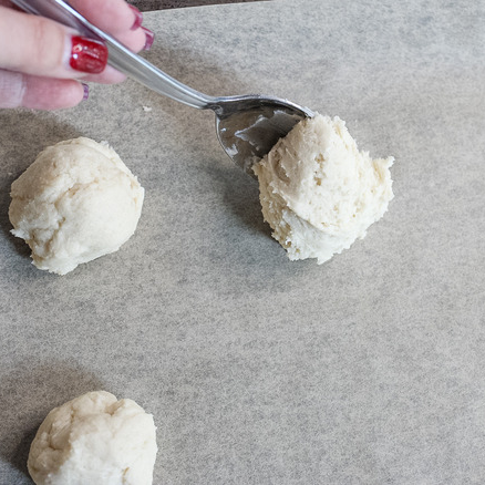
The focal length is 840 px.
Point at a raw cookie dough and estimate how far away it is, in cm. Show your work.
Position in the image: (321, 189)
Opposite edges: (311, 257), (334, 116)
Size in pixels = √((334 - 311)² + (257 - 116)²) = 143 px
Physical size ≈ 4.3 cm
Distance from the camera = focal length × physical size / size in pixels = 840 × 4.3 / 143 = 25.3 cm
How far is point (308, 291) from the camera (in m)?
0.266
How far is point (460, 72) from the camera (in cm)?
28.2
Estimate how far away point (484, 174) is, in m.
0.279
